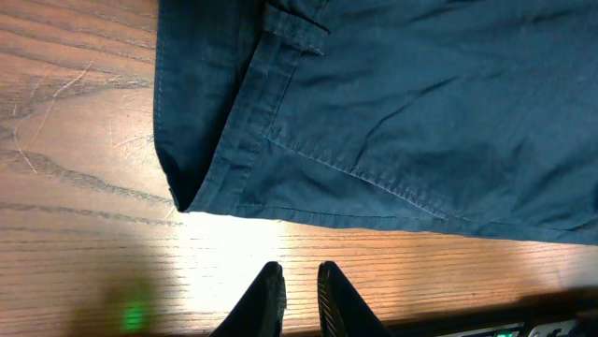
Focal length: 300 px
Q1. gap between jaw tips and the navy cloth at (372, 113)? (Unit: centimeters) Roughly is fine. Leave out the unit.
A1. 12

